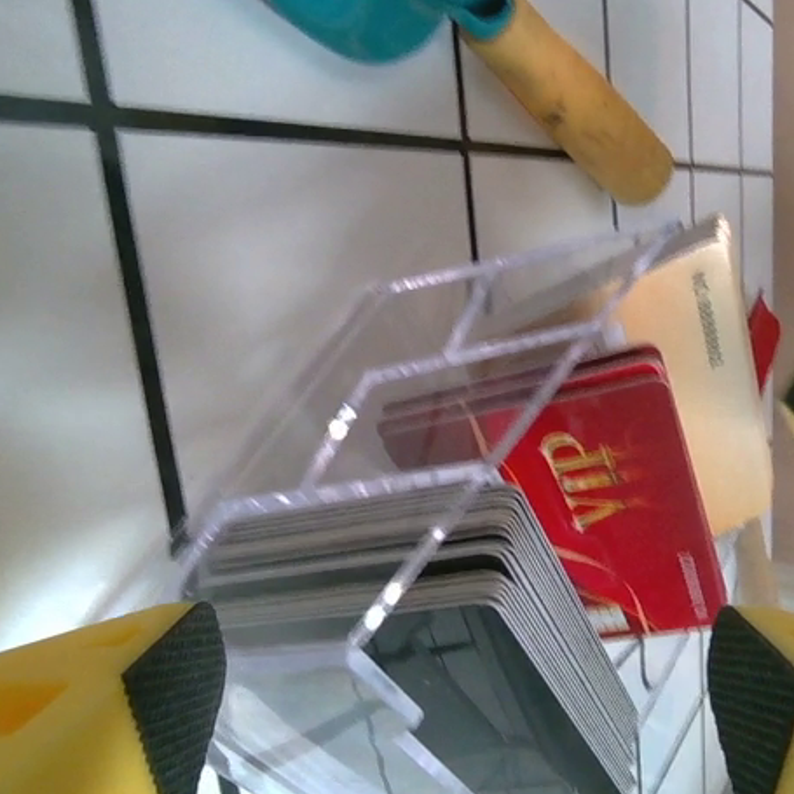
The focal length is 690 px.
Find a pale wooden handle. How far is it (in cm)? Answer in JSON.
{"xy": [581, 110], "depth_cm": 19.9}
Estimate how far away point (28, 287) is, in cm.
9.9
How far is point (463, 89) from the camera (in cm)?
18.2
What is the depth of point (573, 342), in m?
0.129
